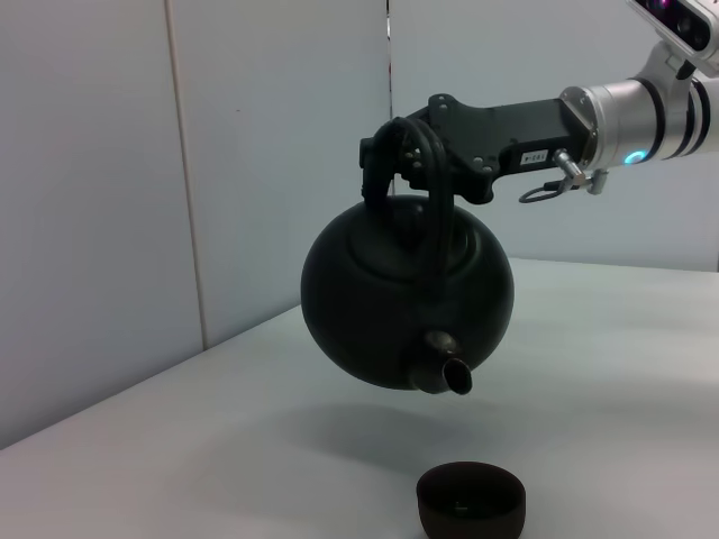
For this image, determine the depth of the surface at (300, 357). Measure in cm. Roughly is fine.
59

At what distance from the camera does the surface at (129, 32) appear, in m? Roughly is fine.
0.52

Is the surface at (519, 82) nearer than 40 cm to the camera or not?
No.

